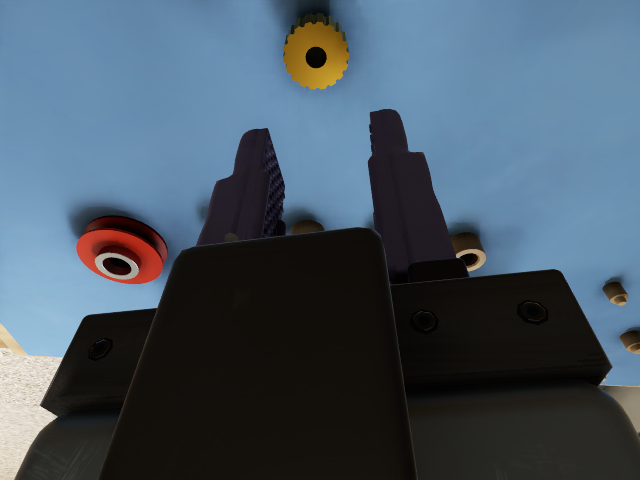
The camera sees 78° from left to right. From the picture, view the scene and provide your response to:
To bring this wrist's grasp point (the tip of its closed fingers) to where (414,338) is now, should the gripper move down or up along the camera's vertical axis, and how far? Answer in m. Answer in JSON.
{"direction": "down", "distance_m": 0.051}

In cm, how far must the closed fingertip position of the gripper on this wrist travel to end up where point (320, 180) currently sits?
8.9

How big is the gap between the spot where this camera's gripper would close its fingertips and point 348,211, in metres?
0.11

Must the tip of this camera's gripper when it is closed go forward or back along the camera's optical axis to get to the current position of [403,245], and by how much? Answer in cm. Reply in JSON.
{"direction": "back", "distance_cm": 5.9}

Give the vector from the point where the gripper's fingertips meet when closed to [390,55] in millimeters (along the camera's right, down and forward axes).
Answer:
(32, -54, 36)

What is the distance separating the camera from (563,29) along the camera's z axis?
18.2 centimetres

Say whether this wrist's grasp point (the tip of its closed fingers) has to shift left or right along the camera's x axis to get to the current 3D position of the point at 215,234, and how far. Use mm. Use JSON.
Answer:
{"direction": "left", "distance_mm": 30}

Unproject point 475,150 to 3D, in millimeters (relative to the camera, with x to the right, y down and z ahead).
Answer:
(89, -51, 227)

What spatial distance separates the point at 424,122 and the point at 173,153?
0.14 meters

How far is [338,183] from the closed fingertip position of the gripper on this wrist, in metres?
0.09

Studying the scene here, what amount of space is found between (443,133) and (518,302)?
17.0cm

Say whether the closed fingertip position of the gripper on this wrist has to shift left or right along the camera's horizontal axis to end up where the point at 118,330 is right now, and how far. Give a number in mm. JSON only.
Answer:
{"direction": "left", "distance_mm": 42}

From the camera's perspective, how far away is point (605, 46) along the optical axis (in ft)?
0.61

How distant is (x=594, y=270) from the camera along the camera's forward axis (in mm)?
303

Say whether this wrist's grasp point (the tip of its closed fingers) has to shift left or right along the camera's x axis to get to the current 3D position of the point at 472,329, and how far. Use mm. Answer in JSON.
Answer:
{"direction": "right", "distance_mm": 24}

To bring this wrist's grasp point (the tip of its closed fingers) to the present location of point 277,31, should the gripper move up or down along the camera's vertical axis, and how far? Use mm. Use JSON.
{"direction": "up", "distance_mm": 61}

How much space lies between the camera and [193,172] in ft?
0.79

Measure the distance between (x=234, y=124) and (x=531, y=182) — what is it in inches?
7.09

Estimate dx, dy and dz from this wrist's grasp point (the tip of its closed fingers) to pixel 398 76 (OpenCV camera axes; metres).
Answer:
(0.037, -0.047, 0.043)

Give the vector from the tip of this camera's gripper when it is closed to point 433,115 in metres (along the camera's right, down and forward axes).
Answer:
(0.059, -0.032, 0.058)
